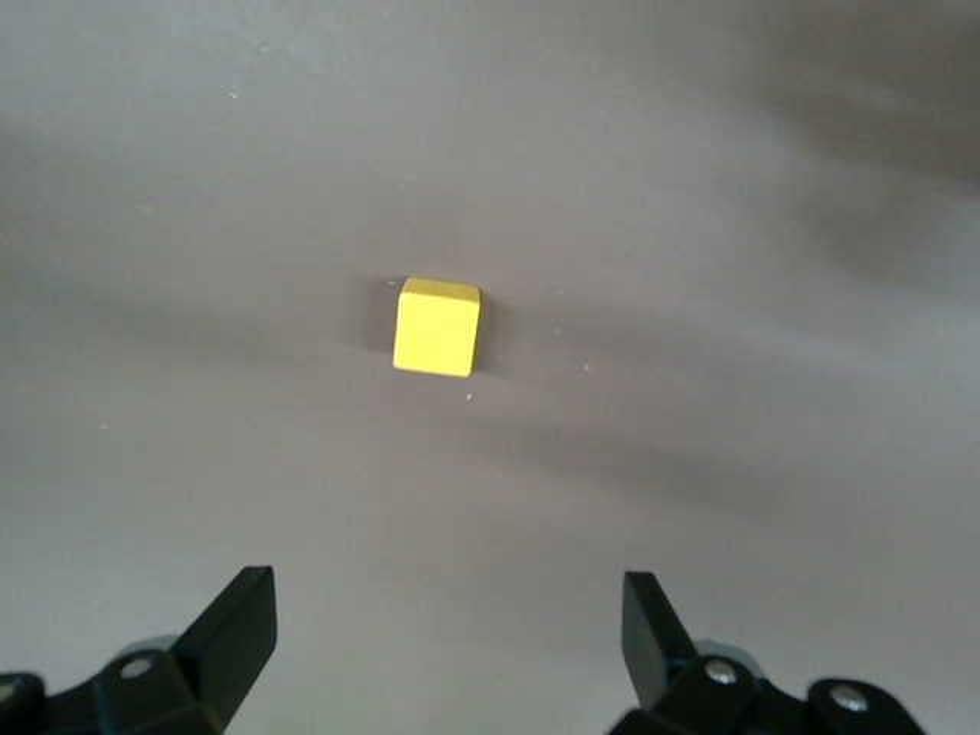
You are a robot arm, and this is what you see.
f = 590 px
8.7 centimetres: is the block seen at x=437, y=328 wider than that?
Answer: No.
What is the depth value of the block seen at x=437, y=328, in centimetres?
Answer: Around 36.7 centimetres.
